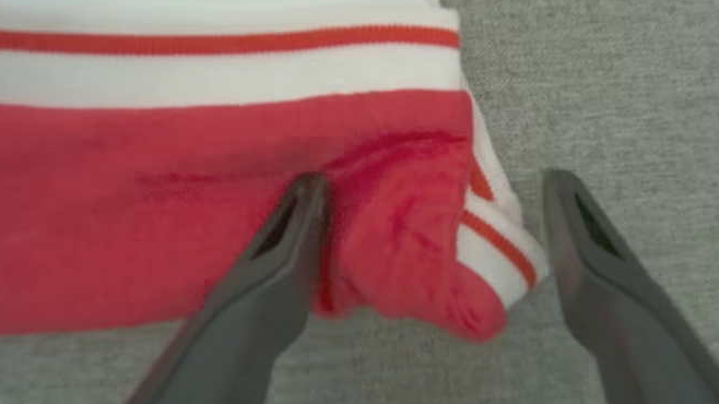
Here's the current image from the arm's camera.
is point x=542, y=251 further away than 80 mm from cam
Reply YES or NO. YES.
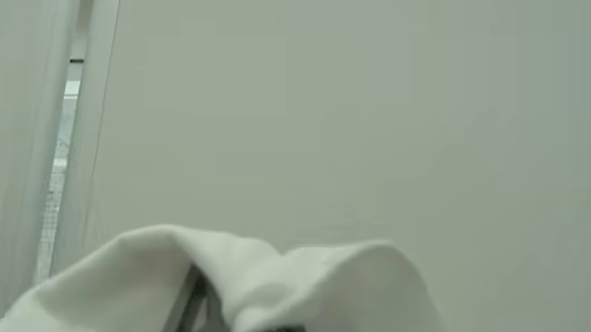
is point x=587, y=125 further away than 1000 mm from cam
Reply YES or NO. NO.
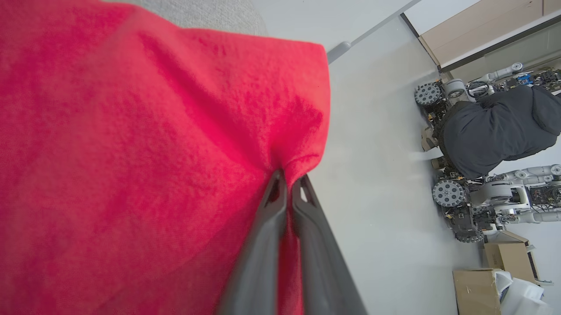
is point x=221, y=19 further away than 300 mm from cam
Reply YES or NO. NO.
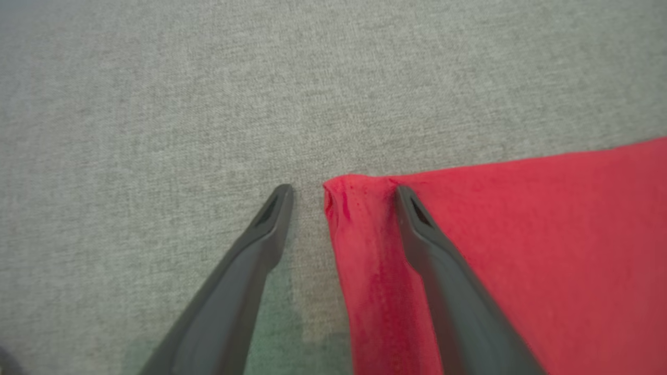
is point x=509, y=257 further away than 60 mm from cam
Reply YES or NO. YES.
